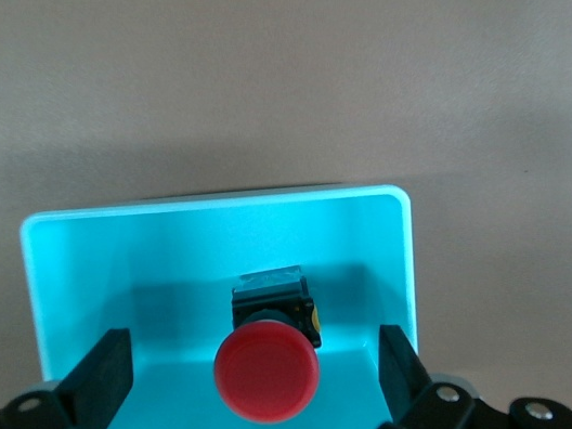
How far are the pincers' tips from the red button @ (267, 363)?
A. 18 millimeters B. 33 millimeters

A.

